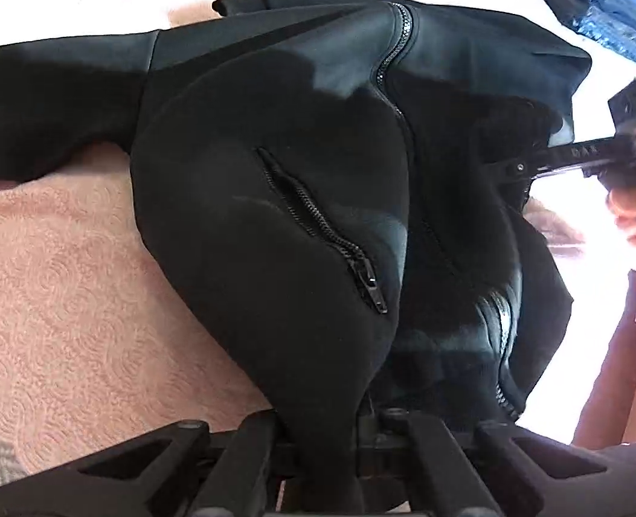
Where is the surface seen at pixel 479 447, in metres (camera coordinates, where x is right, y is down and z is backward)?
(0.035, 0.042, -0.088)

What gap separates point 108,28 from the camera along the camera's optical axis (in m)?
0.39

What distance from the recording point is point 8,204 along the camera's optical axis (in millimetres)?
274

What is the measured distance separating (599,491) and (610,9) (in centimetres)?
104.7

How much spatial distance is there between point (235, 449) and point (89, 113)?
0.997 feet

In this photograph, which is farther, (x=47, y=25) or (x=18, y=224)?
(x=47, y=25)

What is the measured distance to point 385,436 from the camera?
0.347ft

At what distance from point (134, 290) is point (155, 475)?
0.22 m

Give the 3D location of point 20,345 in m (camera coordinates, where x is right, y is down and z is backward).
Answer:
(-0.186, 0.049, -0.230)

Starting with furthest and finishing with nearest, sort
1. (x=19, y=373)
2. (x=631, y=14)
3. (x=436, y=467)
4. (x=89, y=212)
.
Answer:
(x=631, y=14)
(x=89, y=212)
(x=19, y=373)
(x=436, y=467)

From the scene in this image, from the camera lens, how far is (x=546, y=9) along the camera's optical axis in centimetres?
73.5

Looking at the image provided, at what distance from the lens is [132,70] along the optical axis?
0.979ft

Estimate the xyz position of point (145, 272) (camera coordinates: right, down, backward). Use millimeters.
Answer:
(-113, 8, -280)

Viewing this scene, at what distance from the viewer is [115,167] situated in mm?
312

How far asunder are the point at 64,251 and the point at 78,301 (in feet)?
0.13

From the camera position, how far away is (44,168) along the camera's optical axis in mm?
296

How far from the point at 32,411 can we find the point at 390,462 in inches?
8.90

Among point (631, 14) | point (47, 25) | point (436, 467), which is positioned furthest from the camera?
point (631, 14)

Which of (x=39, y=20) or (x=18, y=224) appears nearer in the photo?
(x=18, y=224)

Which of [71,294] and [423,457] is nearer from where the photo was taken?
[423,457]

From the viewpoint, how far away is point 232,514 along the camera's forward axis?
62 mm

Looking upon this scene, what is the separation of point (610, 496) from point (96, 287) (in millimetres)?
283

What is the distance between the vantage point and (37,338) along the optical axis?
0.24 m
